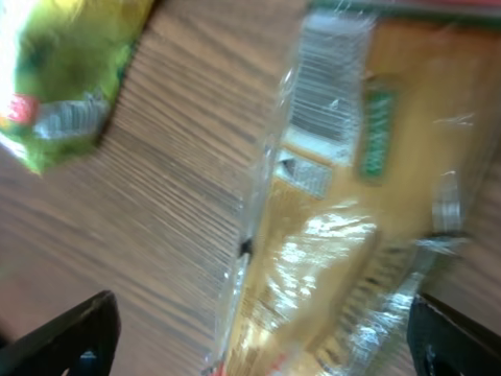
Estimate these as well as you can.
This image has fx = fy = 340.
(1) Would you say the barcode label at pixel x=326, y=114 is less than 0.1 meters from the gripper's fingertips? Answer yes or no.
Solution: Yes.
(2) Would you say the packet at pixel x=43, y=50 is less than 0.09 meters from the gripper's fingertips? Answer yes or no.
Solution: No.
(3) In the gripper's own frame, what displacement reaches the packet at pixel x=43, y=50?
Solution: 0.105 meters left / 0.064 meters up / 0.099 meters forward.
